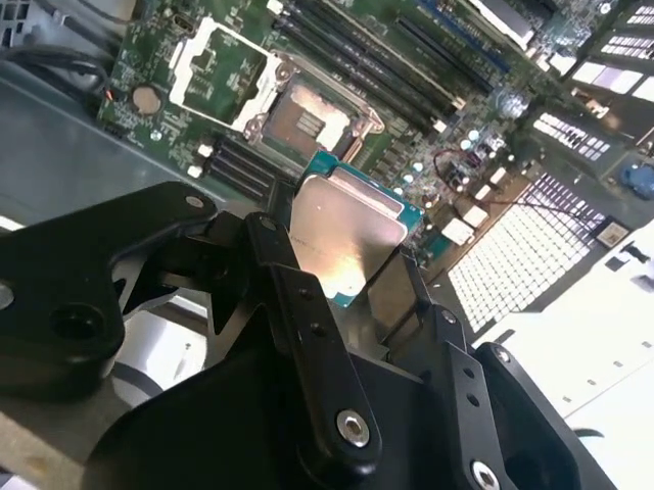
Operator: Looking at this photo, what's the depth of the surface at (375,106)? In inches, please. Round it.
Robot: The camera is 12 inches from the surface at (375,106).
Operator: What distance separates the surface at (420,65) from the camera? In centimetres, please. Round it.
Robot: About 30 centimetres.
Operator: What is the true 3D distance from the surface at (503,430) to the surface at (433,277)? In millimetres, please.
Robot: 268 millimetres
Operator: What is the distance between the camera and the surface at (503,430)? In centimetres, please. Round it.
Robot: Approximately 10 centimetres.
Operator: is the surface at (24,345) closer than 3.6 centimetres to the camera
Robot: No
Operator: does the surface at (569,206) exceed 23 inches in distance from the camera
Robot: No
